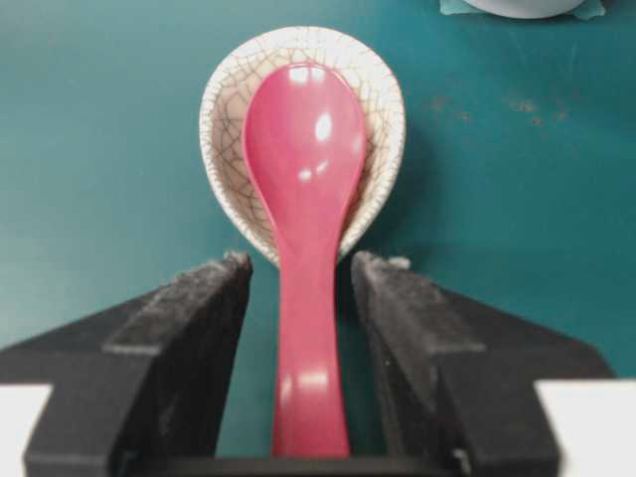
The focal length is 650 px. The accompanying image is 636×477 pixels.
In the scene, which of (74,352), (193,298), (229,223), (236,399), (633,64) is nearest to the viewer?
(74,352)

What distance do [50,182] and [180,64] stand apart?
0.067m

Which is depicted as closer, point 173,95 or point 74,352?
point 74,352

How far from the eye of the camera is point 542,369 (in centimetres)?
8.3

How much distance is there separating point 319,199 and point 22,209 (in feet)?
0.327

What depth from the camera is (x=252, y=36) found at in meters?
0.253

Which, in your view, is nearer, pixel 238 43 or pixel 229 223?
pixel 229 223

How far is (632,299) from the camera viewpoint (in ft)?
0.643

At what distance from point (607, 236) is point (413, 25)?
11.2 cm

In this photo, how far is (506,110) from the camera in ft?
0.768

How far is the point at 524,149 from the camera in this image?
0.739 ft

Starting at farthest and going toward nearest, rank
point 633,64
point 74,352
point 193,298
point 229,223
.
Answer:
point 633,64
point 229,223
point 193,298
point 74,352

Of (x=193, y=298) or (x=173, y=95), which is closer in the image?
(x=193, y=298)

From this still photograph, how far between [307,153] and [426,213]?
44 millimetres

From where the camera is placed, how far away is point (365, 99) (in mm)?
208

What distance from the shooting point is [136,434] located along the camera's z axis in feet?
0.272

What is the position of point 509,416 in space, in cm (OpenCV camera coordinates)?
(2.4, 2.0, 7.8)

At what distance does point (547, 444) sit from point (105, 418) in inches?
2.10

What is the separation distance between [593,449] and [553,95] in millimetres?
187

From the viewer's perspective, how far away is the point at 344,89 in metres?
0.207

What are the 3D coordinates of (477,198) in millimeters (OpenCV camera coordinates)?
(54, -17, 215)

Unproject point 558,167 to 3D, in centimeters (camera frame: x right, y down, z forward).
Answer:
(8.4, -2.8, 22.1)

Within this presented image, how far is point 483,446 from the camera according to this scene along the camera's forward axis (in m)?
0.079
